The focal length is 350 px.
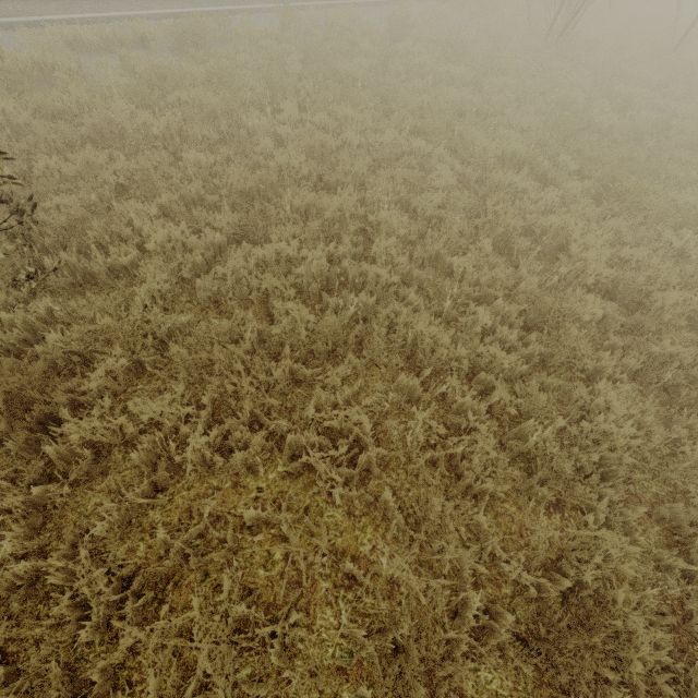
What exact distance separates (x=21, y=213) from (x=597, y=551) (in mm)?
6651

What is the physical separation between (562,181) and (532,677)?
719 cm

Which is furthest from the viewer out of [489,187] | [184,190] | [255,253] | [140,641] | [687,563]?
[489,187]

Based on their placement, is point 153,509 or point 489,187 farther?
point 489,187

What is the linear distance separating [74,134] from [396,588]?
26.4 ft

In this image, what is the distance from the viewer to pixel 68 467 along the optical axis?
299 centimetres

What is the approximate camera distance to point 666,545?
3.25 m

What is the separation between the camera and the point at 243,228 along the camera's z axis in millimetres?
5129

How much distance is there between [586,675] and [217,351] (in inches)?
145

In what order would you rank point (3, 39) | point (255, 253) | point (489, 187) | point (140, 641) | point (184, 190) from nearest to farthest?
1. point (140, 641)
2. point (255, 253)
3. point (184, 190)
4. point (489, 187)
5. point (3, 39)

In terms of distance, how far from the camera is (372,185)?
5.95 metres

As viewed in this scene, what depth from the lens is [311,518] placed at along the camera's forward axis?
3018mm

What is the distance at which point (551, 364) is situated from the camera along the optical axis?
13.5 ft

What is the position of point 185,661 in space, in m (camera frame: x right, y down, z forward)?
(-1.15, 2.20, 2.46)

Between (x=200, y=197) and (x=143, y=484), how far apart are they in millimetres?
4257

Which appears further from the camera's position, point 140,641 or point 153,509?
point 153,509

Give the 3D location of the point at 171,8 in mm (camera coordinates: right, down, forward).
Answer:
(-5221, -10040, 10281)

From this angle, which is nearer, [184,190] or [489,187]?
[184,190]

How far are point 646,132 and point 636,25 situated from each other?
14166 millimetres

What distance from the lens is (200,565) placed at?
9.14 feet

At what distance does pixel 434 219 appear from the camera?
5559 millimetres

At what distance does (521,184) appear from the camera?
600cm

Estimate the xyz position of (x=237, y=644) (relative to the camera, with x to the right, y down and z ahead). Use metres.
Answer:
(-0.81, 2.14, 2.54)
